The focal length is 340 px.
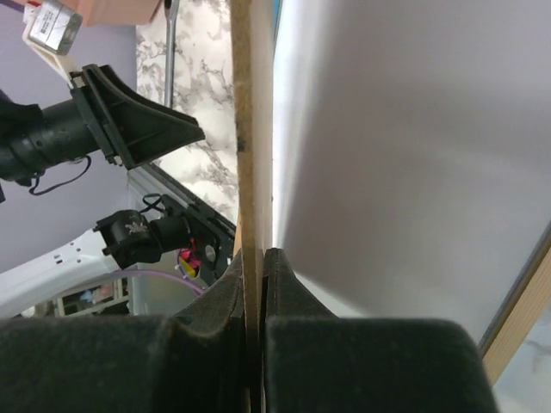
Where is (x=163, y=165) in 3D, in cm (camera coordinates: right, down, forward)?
(-22.7, -8.5, 66.9)

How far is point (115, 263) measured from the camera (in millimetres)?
522

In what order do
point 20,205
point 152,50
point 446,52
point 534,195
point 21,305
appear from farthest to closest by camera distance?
point 20,205 > point 152,50 > point 21,305 > point 446,52 > point 534,195

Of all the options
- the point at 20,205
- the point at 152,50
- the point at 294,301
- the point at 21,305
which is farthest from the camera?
the point at 20,205

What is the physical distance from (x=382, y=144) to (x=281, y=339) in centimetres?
30.7

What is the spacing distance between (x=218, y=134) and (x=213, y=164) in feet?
0.163

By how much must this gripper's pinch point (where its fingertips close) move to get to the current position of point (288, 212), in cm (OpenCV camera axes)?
(2.0, -1.4, 27.8)

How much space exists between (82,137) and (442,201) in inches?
13.66

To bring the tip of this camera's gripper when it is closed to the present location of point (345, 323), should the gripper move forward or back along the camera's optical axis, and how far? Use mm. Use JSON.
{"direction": "back", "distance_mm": 116}

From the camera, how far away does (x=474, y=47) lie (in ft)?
0.803

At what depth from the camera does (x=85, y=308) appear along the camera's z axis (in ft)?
7.929

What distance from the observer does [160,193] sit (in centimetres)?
69.8

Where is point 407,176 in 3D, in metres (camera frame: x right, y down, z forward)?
(0.116, -0.028, 0.303)

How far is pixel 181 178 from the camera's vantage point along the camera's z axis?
2.043ft

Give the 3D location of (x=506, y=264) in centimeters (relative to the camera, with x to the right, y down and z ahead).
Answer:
(17.6, 4.3, 25.7)

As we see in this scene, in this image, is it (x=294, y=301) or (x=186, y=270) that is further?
(x=186, y=270)

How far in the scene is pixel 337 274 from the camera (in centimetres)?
38.7

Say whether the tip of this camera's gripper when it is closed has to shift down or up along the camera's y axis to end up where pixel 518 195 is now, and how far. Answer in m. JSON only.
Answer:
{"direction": "up", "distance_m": 0.029}

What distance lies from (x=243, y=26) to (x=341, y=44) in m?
0.298

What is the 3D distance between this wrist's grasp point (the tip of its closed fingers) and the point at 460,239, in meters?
0.205

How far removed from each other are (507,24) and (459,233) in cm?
15.5

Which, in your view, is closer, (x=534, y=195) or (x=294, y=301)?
(x=294, y=301)

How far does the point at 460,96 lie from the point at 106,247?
497mm

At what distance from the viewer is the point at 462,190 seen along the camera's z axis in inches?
10.65

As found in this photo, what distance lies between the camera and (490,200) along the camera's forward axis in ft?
0.844

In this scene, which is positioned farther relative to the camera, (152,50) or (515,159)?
(152,50)

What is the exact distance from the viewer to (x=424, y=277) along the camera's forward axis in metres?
0.309
